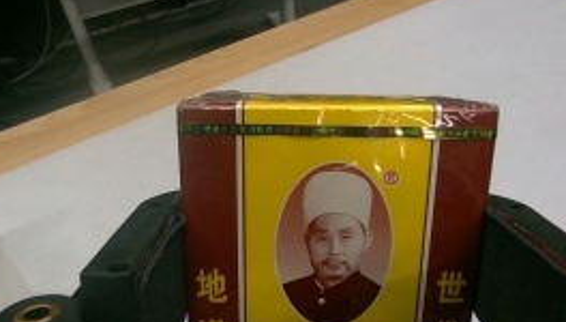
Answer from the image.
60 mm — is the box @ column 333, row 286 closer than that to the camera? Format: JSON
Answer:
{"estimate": false}
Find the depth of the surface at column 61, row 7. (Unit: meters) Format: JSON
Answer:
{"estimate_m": 1.534}
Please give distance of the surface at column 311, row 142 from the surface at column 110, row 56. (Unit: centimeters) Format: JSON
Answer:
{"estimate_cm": 177.6}
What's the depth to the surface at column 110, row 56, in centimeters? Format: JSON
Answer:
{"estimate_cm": 170.4}
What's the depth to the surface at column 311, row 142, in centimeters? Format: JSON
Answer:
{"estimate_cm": 8.2}
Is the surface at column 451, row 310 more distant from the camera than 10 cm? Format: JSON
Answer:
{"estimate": false}
